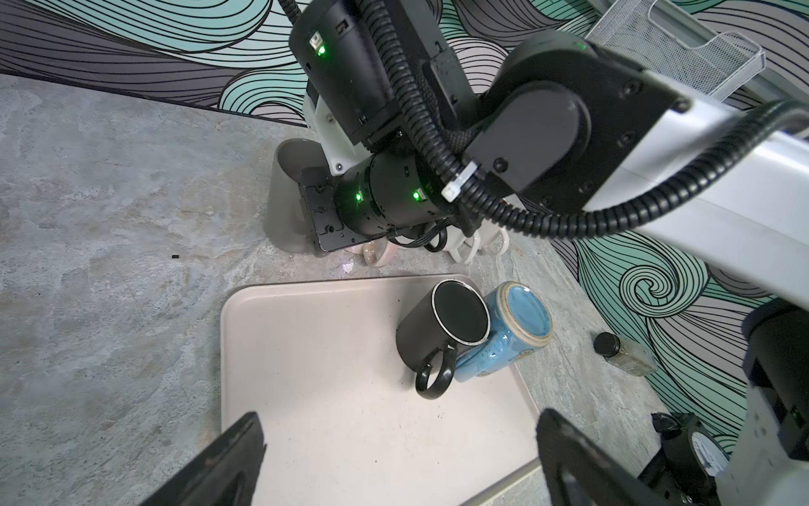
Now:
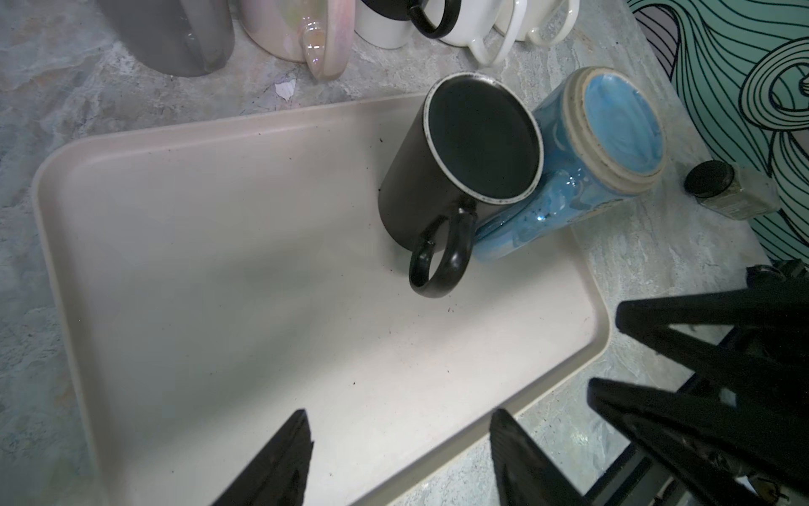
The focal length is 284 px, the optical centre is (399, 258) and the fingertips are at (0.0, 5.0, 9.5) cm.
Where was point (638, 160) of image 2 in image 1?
[536, 329]
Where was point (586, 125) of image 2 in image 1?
[508, 310]
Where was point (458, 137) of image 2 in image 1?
[447, 309]
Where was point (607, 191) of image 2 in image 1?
[524, 344]
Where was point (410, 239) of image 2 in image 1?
[415, 363]
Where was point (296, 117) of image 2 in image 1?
[354, 284]
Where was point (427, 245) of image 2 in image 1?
[427, 367]
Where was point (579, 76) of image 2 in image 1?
[504, 286]
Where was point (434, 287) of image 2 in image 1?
[434, 390]
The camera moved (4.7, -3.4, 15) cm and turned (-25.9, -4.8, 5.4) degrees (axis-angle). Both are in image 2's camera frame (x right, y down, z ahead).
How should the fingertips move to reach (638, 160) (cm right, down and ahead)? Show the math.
In image 1: (536, 329)
Lens distortion: small
Without the rotation = (536, 329) rotated by (25.9, 4.8, -5.4) degrees = (567, 184)
Shift in x = 567 − 638 = -71 px
Pixels from centre = 567 − 399 = 168 px
Depth = (focal length × move right − pixels from centre × move ahead) ÷ shift = (284 × 4.7 − 168 × 15) ÷ (-71) = (1334.8 − 2520) ÷ (-71) = -1185.2 ÷ (-71) = 16.7 cm
Right of the camera ≈ 14.1 cm
Down from the camera ≈ -5.4 cm
Offset = (right, down, depth) − fingertips = (14.1, -5.4, 16.7) − (0.0, 5.0, 9.5) = (14.1, -10.4, 7.2) cm
Between the fingers? no
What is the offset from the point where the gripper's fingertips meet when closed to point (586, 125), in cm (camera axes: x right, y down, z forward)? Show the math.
In image 1: (508, 310)
Lens distortion: small
Without the rotation = (508, 310) rotated by (25.9, 4.8, -5.4) degrees = (539, 166)
Shift in x = 539 − 586 = -47 px
Pixels from centre = 539 − 399 = 140 px
Depth = (focal length × move right − pixels from centre × move ahead) ÷ shift = (284 × 4.7 − 140 × 15) ÷ (-47) = (1334.8 − 2100) ÷ (-47) = -765.2 ÷ (-47) = 16.3 cm
Right of the camera ≈ 10.7 cm
Down from the camera ≈ -7.2 cm
Offset = (right, down, depth) − fingertips = (10.7, -7.2, 16.3) − (0.0, 5.0, 9.5) = (10.7, -12.2, 6.8) cm
Between the fingers? no
